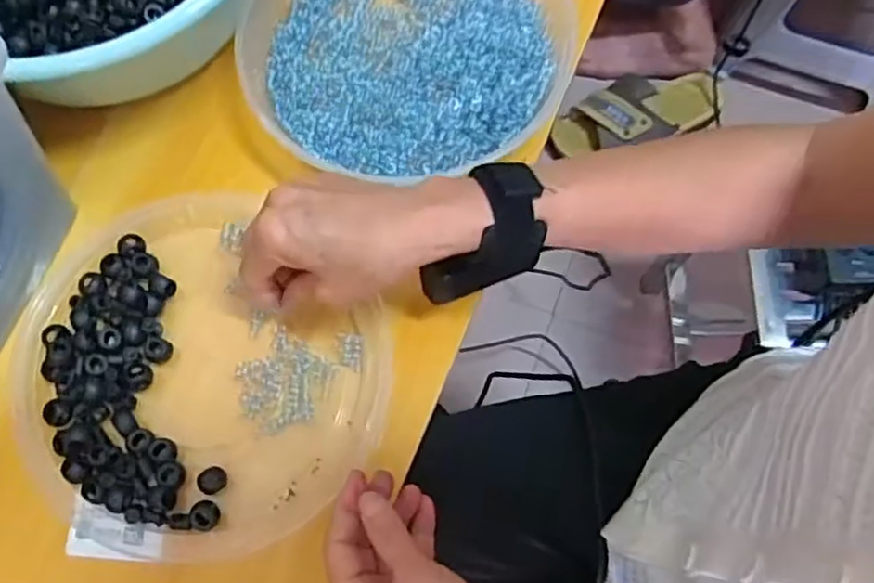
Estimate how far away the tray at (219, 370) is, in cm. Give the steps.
Edge pixels: (13, 378), (391, 378)
True size ≈ 24.2 cm
Apparent size = 391 − 13 = 378 px
Focal length ≈ 690 px
Distance from the camera = focal length × true size ÷ apparent size = 690 × 24.2 ÷ 378 = 44.2 cm
